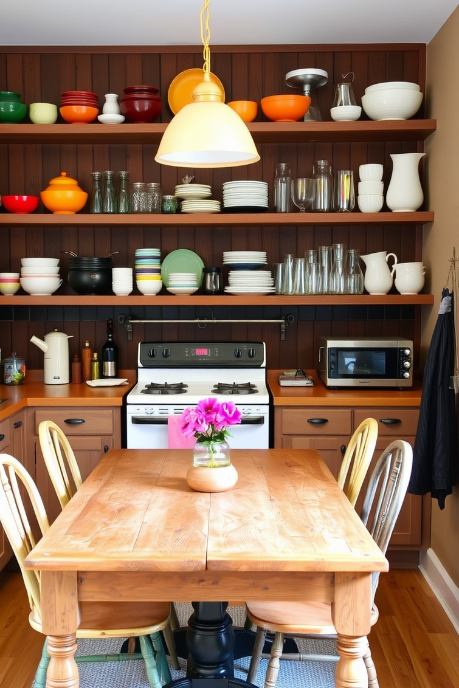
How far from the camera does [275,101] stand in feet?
13.3

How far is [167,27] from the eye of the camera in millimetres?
3946

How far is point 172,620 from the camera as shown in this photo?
114 inches

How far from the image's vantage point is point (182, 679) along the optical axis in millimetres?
2426

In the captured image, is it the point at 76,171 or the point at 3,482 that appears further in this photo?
the point at 76,171

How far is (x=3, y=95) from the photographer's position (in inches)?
160

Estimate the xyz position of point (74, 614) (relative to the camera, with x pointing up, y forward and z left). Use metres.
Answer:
(-0.68, 1.96, 0.39)

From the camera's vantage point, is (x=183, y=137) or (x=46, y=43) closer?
(x=183, y=137)

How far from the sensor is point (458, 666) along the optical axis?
2.92 m

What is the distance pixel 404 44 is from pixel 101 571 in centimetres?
339

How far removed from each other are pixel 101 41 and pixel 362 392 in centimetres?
229

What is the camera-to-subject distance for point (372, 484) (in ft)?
8.16

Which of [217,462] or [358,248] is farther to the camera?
[358,248]

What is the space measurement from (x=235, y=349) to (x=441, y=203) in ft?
4.28

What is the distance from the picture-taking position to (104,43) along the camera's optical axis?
166 inches

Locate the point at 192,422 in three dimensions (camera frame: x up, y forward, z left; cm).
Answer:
(-24, 236, 11)

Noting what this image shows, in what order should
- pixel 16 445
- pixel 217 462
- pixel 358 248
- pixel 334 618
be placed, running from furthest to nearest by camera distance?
pixel 358 248
pixel 16 445
pixel 217 462
pixel 334 618

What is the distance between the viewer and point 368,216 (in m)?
4.09

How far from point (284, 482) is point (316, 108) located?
228 centimetres

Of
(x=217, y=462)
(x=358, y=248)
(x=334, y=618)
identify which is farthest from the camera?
(x=358, y=248)

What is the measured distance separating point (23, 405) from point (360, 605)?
2238mm

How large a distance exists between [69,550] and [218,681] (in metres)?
0.77

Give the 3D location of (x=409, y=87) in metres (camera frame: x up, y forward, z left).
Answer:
(1.28, 3.99, -0.89)
